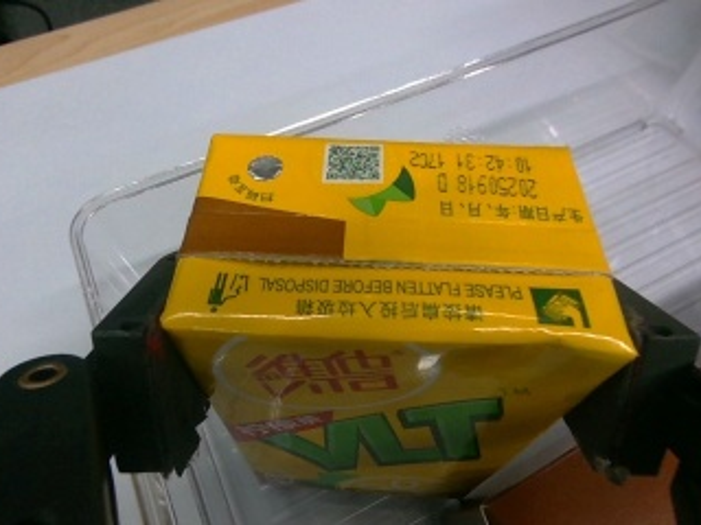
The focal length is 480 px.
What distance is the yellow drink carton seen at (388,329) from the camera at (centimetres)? The yellow drink carton seen at (388,329) sits about 5.8cm away.
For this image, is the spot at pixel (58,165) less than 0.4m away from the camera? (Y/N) Y.
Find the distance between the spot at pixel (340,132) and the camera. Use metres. Looks like 0.242m.
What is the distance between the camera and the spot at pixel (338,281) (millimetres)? It's 61mm away.
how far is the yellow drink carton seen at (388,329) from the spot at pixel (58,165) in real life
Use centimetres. Close to 23.6cm.
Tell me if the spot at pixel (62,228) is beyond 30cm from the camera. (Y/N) N.
